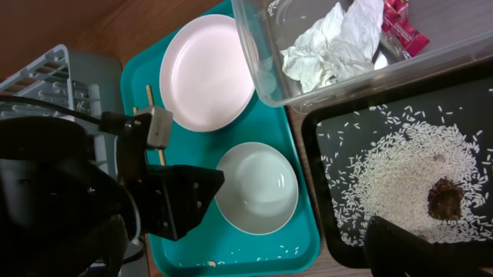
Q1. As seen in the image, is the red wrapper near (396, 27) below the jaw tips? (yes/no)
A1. no

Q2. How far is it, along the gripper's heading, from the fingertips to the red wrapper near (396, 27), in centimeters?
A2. around 21.6cm

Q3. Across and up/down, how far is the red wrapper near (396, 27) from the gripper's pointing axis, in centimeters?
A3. right 15.9cm, up 6.8cm

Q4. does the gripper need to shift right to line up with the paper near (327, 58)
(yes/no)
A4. yes

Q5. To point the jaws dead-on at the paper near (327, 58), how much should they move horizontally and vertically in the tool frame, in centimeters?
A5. right 9.8cm, up 3.4cm

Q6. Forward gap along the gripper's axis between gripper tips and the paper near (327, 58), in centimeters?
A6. around 24.1cm

